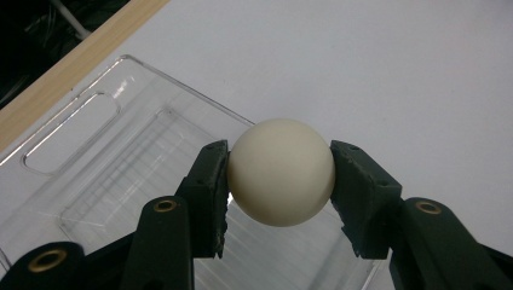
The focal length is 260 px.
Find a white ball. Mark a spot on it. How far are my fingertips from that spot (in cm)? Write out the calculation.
Where the fingertips would meet: pixel (279, 162), depth ≈ 11.4 cm
White ball: pixel (280, 161), depth ≈ 8.6 cm
Forward = object depth - fingertip depth = 8.6 - 11.4 = -2.8 cm
Right of the fingertips ≈ -0.2 cm
Down from the fingertips ≈ -0.2 cm
Straight-line distance = sqrt(forward^2 + right^2 + down^2) = sqrt((-2.8)^2 + (-0.2)^2 + (-0.2)^2) = 2.8 cm
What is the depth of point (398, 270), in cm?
6.7
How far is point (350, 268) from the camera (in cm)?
20.0
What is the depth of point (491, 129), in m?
0.233
